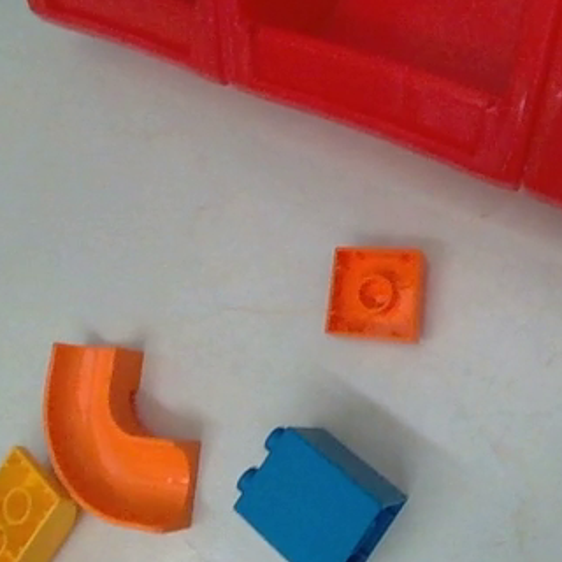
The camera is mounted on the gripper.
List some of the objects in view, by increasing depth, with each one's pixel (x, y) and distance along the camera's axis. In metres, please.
red-orange toy block: [376, 294], 0.244 m
orange curved toy block: [120, 473], 0.256 m

